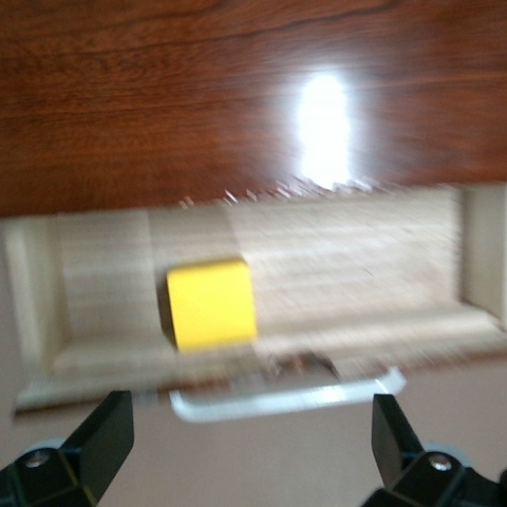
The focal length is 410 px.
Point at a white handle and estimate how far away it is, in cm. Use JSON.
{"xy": [190, 409], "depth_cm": 28.5}
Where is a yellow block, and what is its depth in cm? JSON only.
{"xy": [209, 295], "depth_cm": 27.0}
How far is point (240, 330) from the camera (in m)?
0.28
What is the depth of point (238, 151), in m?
0.20
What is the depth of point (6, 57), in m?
0.18
